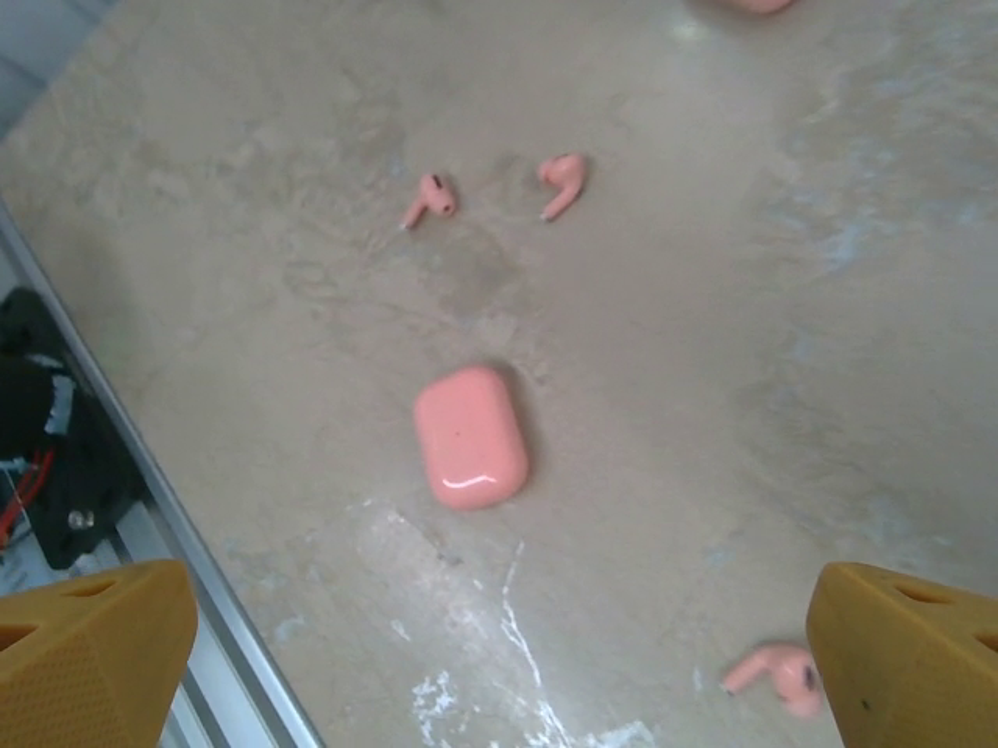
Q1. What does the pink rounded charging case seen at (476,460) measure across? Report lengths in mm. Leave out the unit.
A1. 42

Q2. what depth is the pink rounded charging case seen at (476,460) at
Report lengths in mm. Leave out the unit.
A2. 254

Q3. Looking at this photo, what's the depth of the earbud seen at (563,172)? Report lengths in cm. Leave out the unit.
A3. 28.5

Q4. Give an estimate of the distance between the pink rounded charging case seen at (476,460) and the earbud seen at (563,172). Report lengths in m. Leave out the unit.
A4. 0.139

